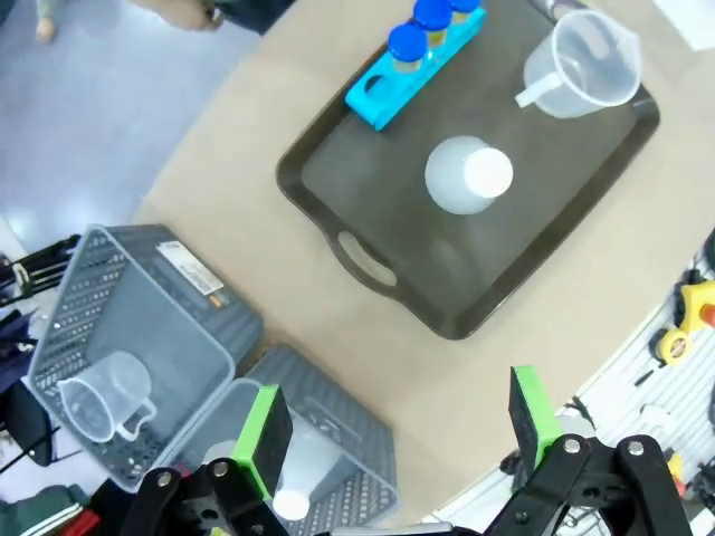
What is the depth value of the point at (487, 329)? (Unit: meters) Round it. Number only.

0.47

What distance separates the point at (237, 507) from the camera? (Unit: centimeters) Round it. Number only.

8

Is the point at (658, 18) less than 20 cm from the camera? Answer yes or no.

no

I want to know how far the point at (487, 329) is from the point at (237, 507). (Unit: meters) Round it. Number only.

0.43

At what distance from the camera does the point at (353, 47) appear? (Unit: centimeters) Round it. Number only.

41

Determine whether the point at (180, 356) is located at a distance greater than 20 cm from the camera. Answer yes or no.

yes

